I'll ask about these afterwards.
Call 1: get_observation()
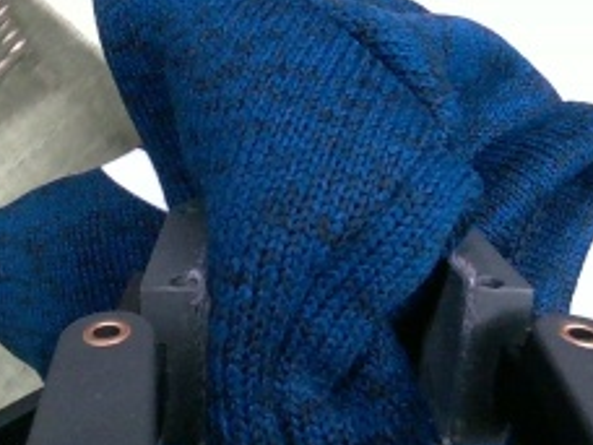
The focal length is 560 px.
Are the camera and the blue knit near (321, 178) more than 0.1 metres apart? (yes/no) no
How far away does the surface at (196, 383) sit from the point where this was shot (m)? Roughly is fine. 0.07 metres
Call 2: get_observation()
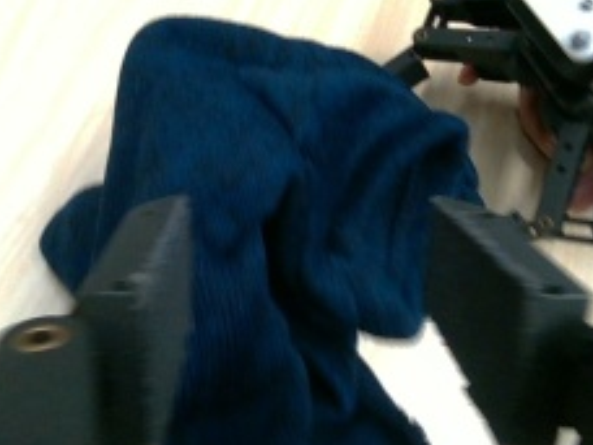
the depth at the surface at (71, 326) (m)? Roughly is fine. 0.07 metres
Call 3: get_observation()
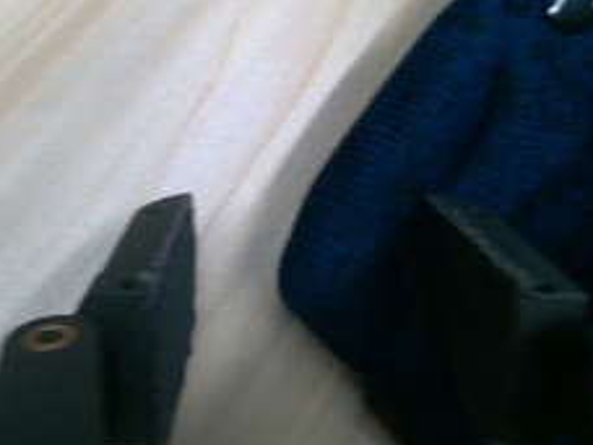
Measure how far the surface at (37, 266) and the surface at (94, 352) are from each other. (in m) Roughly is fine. 0.05 metres
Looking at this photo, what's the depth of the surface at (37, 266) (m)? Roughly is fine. 0.11 metres
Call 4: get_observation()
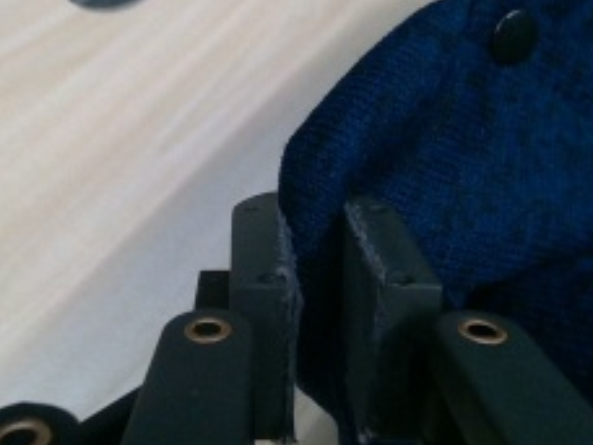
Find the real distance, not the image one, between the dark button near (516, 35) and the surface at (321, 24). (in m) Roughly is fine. 0.16 metres
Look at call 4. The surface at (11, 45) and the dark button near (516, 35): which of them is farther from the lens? the surface at (11, 45)
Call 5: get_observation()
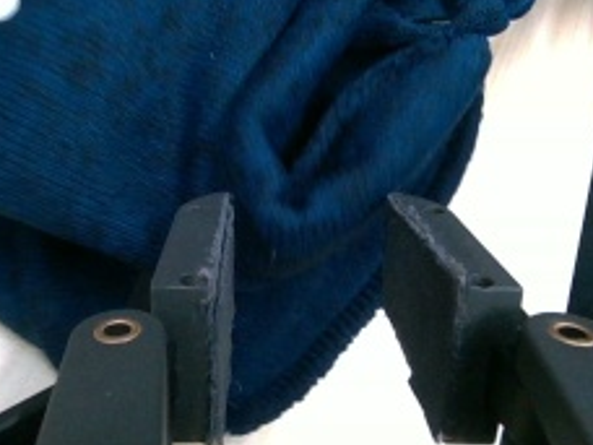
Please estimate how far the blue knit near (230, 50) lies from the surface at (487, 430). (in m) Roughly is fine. 0.12 metres
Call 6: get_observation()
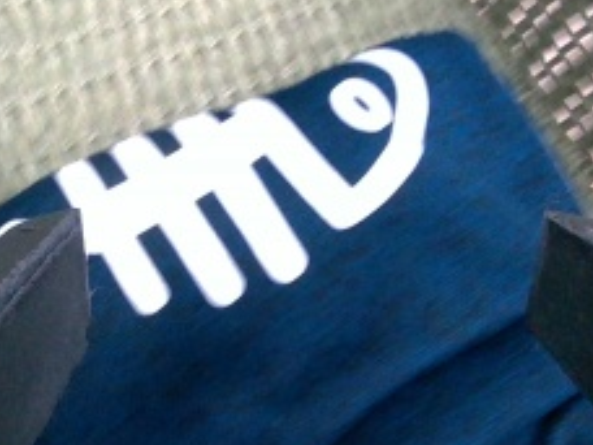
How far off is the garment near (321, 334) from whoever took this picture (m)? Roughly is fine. 0.21 metres
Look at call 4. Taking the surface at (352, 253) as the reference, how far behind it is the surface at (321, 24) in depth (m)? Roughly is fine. 0.18 metres
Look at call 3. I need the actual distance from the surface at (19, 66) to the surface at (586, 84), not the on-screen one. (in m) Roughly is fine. 0.12 metres
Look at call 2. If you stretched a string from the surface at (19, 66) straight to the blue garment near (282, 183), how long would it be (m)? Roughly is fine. 0.19 metres
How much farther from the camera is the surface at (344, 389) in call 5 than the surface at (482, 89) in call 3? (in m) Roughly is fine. 0.06 metres
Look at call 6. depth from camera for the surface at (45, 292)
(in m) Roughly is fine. 0.08 metres
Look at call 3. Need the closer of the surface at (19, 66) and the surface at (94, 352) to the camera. the surface at (94, 352)
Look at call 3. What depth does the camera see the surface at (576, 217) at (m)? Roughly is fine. 0.10 metres
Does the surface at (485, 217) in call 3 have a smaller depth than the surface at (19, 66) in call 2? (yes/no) yes
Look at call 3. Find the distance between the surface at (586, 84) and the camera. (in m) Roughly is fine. 0.11 metres
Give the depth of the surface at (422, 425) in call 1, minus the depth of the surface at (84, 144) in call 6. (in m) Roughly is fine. -0.15 metres
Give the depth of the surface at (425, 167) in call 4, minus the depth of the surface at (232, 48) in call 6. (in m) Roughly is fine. -0.14 metres
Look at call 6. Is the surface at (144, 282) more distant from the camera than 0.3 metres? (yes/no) no
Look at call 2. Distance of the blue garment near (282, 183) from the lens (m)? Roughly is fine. 0.18 metres
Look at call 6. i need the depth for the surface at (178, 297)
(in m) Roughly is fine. 0.21 metres
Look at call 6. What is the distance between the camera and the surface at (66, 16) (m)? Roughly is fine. 0.25 metres
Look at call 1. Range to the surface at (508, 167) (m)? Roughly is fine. 0.10 metres
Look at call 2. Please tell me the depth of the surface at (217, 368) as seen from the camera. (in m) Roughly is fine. 0.16 metres
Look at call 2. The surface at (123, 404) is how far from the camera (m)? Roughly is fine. 0.07 metres
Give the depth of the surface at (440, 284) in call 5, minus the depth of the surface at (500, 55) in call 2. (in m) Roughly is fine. -0.18 metres
